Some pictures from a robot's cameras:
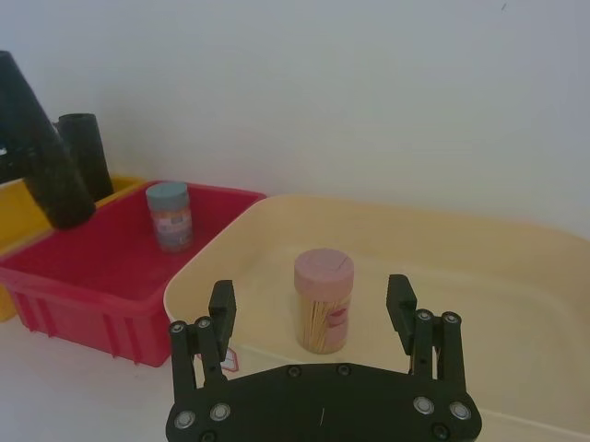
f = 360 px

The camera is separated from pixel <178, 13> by forty-one centimetres.
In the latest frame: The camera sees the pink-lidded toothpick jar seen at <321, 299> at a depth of twenty-nine centimetres.
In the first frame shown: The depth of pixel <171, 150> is fifty centimetres.
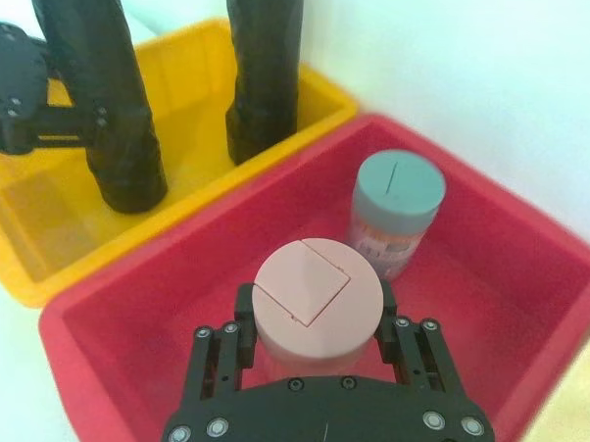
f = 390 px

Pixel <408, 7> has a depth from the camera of twenty-two centimetres.
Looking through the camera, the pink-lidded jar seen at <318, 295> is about fifteen centimetres away.
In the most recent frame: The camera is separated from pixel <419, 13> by twenty-two centimetres.
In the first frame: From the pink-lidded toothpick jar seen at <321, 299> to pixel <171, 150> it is thirty-two centimetres.
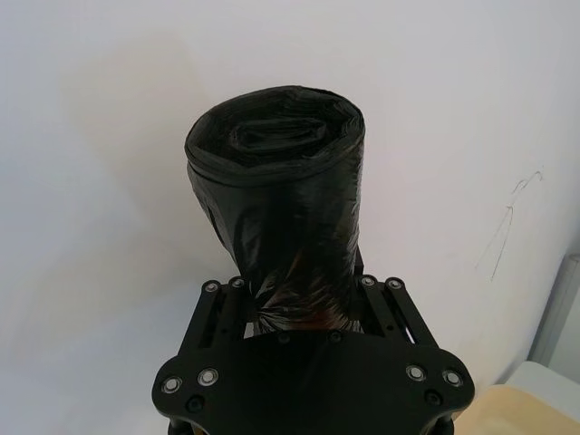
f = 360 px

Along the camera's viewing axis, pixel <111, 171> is fourteen centimetres out.
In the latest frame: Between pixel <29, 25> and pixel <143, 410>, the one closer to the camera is pixel <29, 25>.
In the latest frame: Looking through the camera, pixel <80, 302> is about fifteen centimetres away.
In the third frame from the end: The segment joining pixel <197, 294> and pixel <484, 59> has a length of thirty-five centimetres.
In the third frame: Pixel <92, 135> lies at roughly thirteen centimetres from the camera.
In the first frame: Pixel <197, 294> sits thirty-one centimetres from the camera.
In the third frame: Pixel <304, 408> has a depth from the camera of nine centimetres.
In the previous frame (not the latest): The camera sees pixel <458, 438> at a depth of ten centimetres.
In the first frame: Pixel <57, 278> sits thirty-eight centimetres from the camera.
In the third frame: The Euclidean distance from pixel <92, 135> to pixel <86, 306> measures seven centimetres.
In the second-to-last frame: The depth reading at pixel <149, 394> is twenty-two centimetres.
